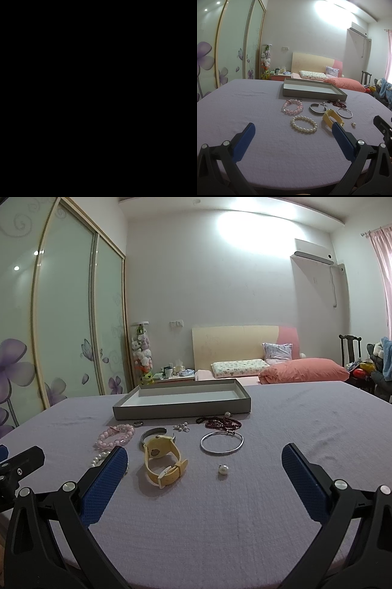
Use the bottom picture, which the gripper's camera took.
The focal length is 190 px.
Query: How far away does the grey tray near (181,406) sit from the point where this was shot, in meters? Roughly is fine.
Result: 0.40
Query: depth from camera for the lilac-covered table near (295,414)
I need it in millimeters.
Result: 365
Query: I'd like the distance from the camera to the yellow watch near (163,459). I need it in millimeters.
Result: 269
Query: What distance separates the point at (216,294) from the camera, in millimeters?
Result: 2207
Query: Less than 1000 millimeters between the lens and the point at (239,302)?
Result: no
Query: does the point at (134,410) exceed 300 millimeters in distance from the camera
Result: yes
